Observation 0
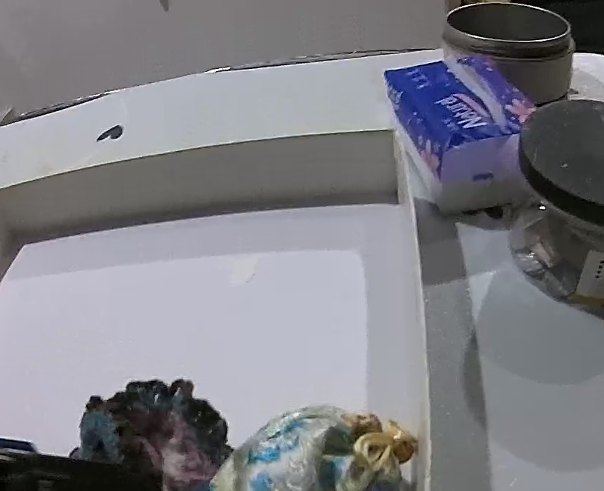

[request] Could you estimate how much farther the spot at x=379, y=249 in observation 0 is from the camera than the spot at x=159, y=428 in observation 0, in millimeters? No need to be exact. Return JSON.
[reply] {"answer_mm": 124}
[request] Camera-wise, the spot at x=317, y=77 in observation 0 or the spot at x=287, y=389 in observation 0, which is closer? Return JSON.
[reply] {"answer": "spot at x=287, y=389 in observation 0"}
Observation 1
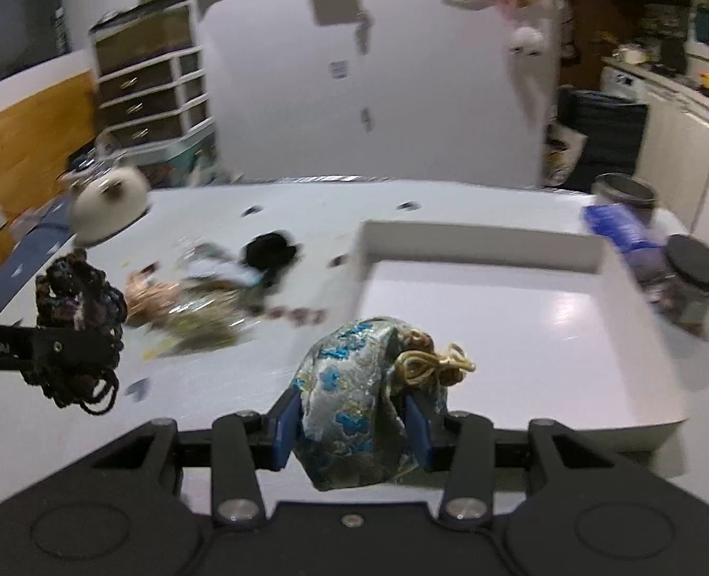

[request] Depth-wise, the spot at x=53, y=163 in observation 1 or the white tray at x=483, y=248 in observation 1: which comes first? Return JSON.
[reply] {"answer": "white tray at x=483, y=248 in observation 1"}
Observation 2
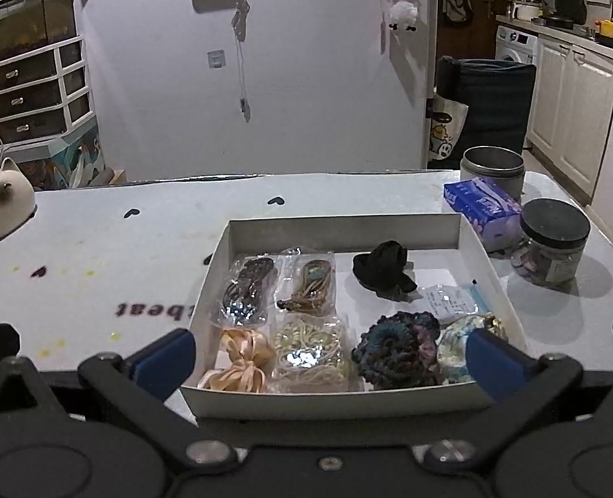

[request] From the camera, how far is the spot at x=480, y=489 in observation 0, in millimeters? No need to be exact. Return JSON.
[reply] {"answer_mm": 218}
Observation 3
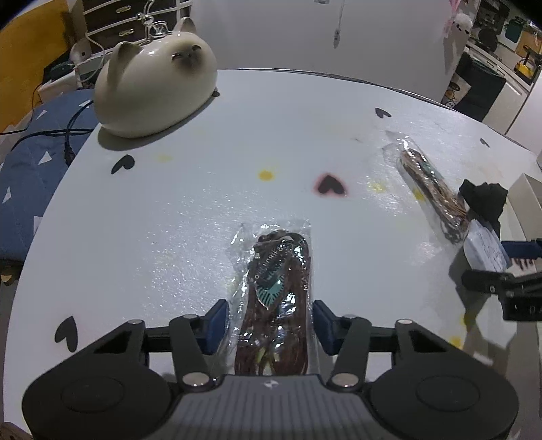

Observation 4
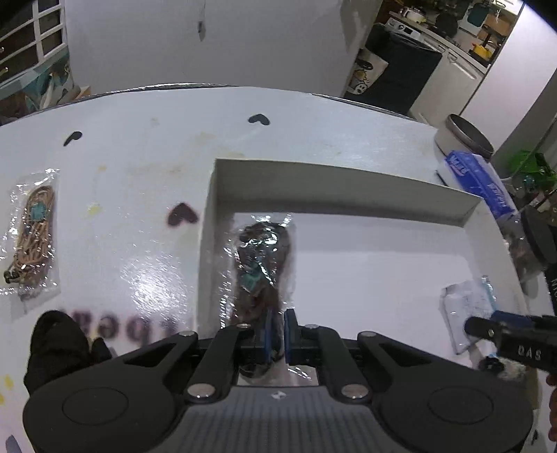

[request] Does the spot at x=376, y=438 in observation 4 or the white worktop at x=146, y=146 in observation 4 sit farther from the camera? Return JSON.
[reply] {"answer": "white worktop at x=146, y=146 in observation 4"}
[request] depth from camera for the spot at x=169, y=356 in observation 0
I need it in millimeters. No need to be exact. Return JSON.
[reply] {"answer_mm": 300}
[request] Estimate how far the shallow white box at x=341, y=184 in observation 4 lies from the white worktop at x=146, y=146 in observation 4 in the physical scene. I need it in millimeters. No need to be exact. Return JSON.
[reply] {"answer_mm": 218}
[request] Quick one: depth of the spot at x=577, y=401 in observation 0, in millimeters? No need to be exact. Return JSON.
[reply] {"answer_mm": 240}
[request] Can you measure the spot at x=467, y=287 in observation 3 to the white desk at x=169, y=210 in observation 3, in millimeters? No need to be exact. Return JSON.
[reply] {"answer_mm": 270}
